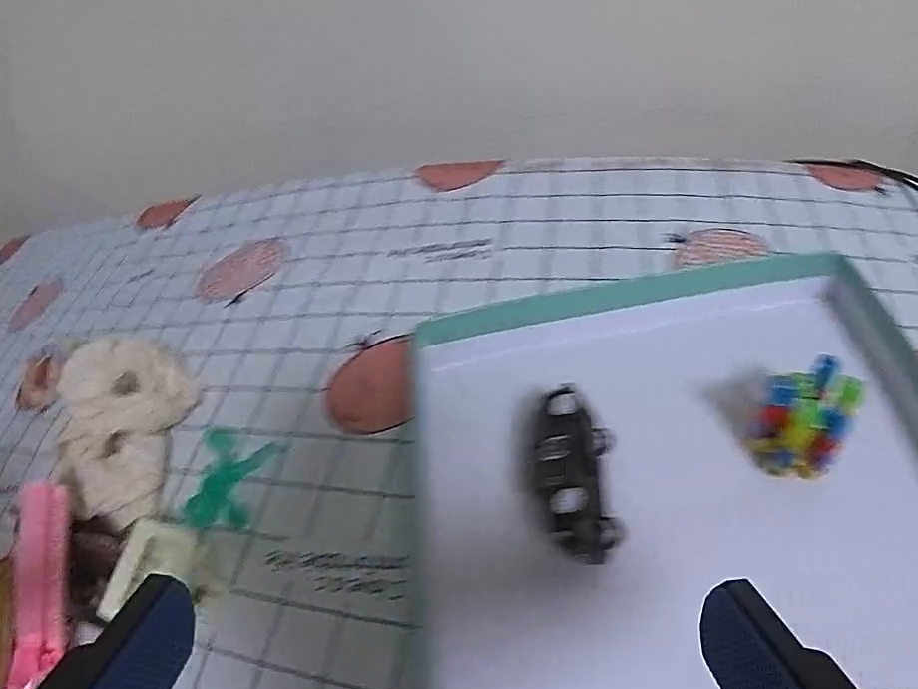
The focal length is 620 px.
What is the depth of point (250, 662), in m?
0.235
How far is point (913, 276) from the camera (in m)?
0.280
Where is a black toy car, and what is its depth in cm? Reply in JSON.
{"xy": [569, 476], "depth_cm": 22.1}
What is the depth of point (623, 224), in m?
0.360
